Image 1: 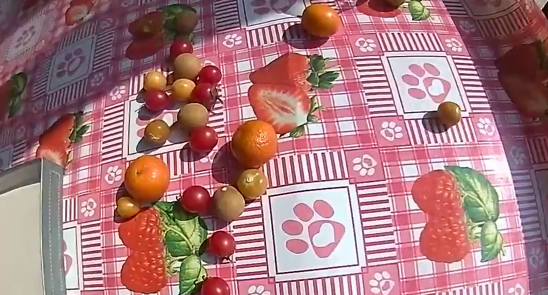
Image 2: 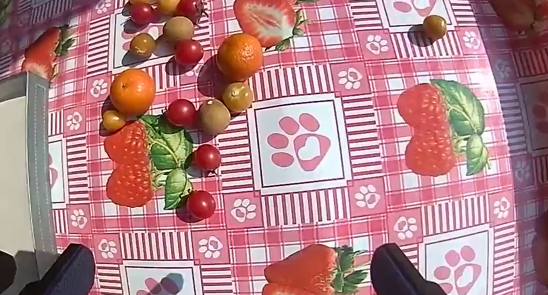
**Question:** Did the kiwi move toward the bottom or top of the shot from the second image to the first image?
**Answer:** bottom

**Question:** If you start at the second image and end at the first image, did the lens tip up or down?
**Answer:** up

